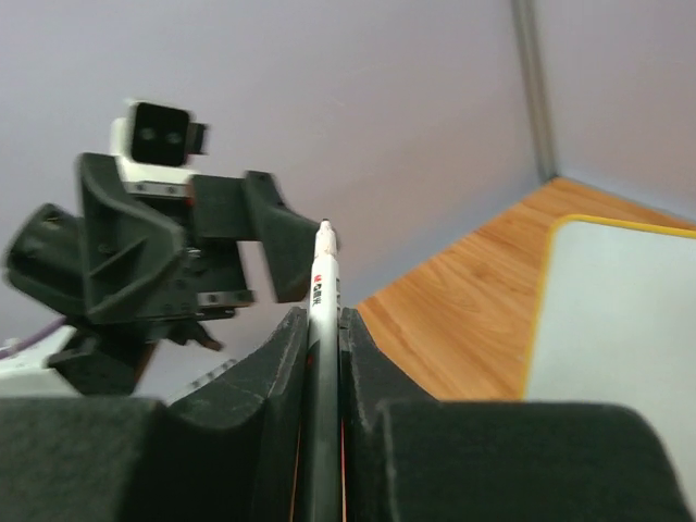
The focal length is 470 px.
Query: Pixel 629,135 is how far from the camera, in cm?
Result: It's about 74.9cm away.
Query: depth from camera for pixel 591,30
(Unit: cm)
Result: I'd say 71.1cm.
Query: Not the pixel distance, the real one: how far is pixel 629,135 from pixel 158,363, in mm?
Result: Approximately 865mm.
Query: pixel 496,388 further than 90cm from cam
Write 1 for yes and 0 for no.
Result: 0
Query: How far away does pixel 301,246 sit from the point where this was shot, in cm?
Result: 27.7cm or so.
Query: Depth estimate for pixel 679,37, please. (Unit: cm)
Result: Around 60.2cm.
